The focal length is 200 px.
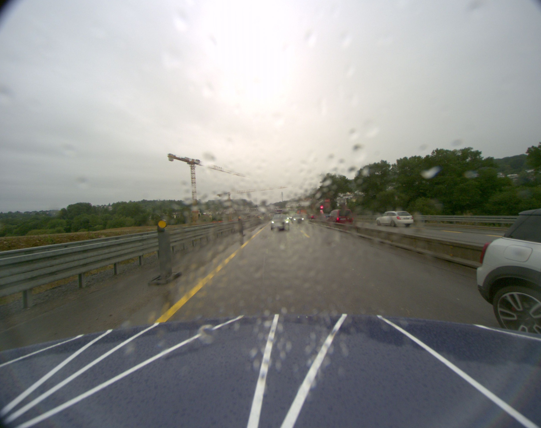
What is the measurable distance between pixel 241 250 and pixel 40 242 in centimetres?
1083

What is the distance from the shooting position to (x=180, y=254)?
30.8ft

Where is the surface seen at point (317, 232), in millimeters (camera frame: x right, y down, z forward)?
(3814, 1523, 15886)

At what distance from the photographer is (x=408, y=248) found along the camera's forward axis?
7.28 metres

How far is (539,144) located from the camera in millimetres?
63242

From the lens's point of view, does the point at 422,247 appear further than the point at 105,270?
Yes

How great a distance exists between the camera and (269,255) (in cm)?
789

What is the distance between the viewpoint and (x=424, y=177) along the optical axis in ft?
243

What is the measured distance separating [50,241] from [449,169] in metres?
98.1

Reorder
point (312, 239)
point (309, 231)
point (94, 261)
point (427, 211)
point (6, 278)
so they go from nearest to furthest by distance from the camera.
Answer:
point (6, 278) → point (94, 261) → point (312, 239) → point (309, 231) → point (427, 211)

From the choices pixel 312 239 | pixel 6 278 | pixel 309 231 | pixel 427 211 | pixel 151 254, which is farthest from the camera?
pixel 427 211

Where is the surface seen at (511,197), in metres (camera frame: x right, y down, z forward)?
(73.64, -4.99, 58.40)

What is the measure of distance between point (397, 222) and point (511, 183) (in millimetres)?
91815

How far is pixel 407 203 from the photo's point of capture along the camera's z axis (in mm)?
75425

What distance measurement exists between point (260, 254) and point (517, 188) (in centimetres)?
9059

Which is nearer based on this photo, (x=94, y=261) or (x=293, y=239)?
(x=94, y=261)

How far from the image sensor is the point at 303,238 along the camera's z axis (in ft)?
42.5

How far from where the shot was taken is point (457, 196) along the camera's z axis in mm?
67675

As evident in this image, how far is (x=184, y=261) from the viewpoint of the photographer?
7.75 m

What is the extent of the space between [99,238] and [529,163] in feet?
385

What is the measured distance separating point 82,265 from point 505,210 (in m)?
92.8

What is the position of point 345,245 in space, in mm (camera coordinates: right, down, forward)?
(3615, 1508, 9390)

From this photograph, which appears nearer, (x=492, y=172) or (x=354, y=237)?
(x=354, y=237)
